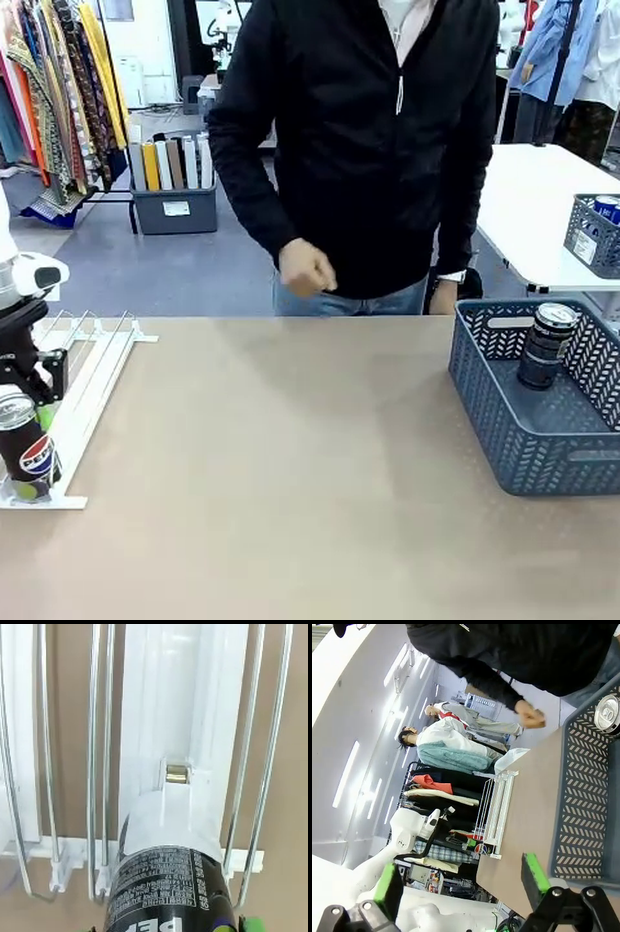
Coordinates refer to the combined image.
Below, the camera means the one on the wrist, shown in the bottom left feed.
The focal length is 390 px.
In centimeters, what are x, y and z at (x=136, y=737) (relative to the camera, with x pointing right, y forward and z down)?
(-1.0, 22.6, -2.3)

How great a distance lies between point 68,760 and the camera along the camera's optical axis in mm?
236

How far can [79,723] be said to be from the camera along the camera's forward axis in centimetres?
22.8

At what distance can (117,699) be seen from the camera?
0.222 metres

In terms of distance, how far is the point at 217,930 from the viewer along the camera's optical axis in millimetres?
126

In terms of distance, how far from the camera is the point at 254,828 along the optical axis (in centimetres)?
24.9

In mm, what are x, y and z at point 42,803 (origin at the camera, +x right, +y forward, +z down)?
(-72, 247, 15)

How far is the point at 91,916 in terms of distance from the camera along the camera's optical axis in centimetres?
28.2

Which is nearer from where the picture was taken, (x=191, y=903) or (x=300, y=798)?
(x=191, y=903)

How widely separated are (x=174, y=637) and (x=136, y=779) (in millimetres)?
85

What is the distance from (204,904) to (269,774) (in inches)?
4.73

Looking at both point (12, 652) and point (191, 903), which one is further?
point (12, 652)

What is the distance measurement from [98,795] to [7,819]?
6.0 cm

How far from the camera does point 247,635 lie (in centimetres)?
20.4

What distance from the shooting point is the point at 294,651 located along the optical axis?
0.211 meters

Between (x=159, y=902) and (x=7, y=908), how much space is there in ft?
0.650

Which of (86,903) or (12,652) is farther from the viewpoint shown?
(86,903)
